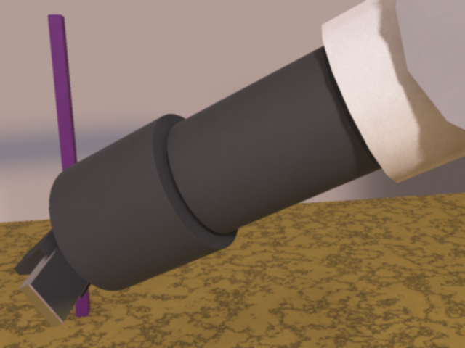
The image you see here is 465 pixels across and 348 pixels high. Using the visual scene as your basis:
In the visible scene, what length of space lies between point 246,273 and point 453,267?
1093 mm

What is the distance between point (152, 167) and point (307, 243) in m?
3.287

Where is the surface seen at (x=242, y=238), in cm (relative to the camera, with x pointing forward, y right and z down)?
(358.0, 6.3, 41.6)

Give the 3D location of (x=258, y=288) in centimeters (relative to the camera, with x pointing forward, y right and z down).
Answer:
(278.0, 12.8, 56.8)

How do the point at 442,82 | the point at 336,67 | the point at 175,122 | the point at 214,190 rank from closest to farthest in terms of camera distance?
the point at 442,82
the point at 336,67
the point at 214,190
the point at 175,122

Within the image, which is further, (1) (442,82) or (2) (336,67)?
(2) (336,67)

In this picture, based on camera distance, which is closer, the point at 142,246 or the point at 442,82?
the point at 442,82

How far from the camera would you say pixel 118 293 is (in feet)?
9.118

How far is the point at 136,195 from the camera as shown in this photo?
0.701 feet

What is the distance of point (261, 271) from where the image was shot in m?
3.003

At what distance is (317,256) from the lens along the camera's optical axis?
10.524 ft

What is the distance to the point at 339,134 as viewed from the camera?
0.188 m

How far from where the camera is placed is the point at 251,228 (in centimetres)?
379.6

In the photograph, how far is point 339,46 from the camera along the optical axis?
18.3 cm

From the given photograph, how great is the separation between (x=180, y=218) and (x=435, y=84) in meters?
0.102

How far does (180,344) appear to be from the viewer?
2240 mm

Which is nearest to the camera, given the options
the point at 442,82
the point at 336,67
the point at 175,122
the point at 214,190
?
the point at 442,82

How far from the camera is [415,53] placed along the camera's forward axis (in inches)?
6.40

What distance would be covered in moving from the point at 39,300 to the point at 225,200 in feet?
0.264

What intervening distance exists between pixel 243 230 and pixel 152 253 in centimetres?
354.8

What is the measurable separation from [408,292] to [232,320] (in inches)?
34.27

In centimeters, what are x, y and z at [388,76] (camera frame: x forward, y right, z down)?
(17.3, 4.8, -3.0)
